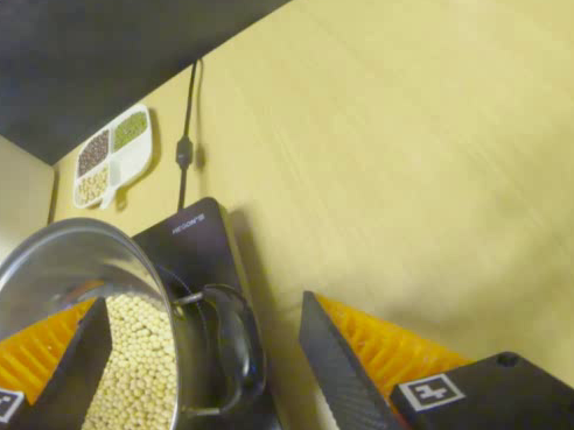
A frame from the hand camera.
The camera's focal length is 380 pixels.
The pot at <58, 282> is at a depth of 291 millimetres.
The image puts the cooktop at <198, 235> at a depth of 287 millimetres.
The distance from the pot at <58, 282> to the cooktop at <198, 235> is 145 millimetres.
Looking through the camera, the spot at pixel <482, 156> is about 269 millimetres away.
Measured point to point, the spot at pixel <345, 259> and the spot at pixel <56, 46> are 481 millimetres apart.
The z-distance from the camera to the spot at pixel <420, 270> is 259 millimetres.
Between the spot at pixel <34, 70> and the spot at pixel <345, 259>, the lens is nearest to the spot at pixel <345, 259>.
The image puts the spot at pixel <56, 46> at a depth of 395 millimetres.
